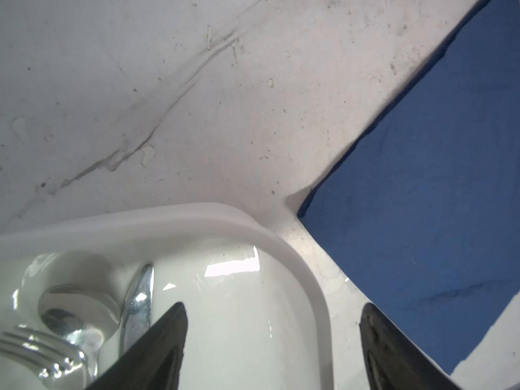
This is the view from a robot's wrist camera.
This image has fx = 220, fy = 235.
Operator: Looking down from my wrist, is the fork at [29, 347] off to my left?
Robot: yes
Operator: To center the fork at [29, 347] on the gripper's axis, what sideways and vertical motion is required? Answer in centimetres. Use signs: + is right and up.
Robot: -13.5, -3.9
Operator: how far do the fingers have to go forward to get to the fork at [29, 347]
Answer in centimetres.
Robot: 1.2
